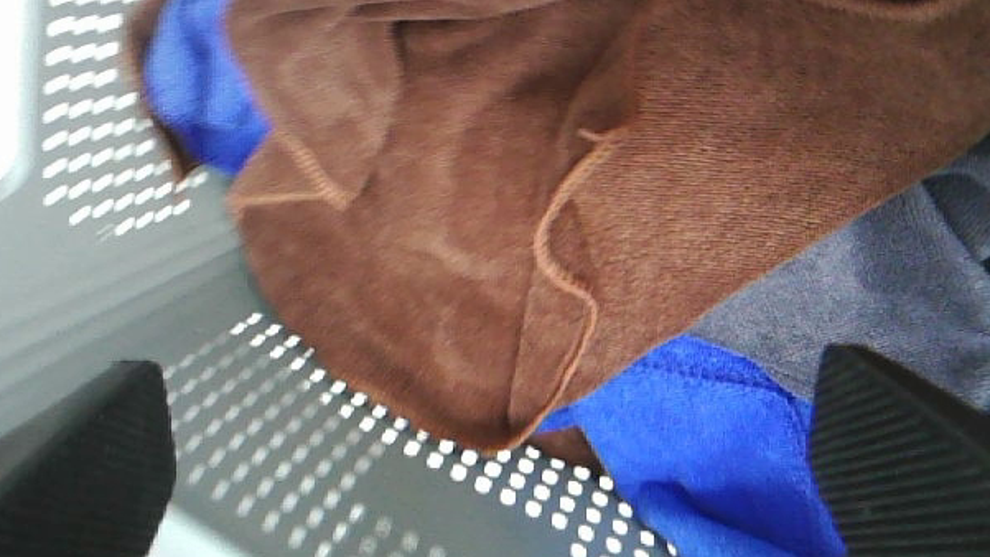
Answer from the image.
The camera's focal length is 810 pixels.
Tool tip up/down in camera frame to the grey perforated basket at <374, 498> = down
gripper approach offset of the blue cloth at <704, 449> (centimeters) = 13.1
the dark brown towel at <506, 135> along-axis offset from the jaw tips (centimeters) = 16.6
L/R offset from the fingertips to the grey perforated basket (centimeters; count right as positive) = -3.7
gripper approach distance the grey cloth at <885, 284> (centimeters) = 12.4
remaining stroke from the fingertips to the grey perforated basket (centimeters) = 12.7
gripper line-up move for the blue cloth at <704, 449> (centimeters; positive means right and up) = 7.8, -10.9
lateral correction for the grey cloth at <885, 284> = right
